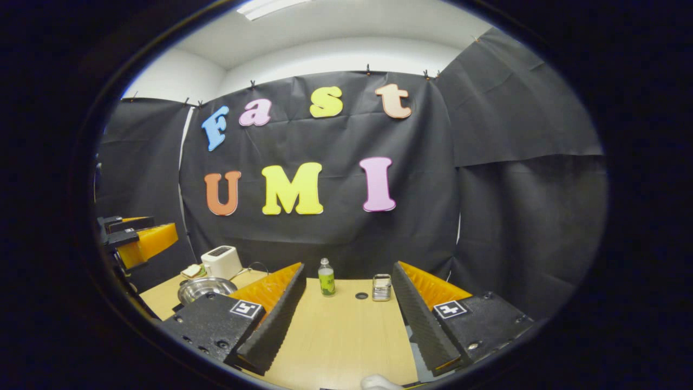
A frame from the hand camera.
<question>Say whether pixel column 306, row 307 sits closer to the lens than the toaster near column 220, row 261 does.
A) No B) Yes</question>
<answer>B) Yes</answer>
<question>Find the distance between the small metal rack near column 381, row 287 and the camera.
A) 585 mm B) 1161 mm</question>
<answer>A) 585 mm</answer>
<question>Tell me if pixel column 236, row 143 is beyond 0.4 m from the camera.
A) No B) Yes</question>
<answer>B) Yes</answer>
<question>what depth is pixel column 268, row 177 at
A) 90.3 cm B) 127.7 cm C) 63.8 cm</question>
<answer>A) 90.3 cm</answer>
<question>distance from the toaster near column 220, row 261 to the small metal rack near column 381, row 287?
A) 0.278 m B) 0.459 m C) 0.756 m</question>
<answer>C) 0.756 m</answer>
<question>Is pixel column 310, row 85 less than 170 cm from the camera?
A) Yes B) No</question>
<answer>A) Yes</answer>
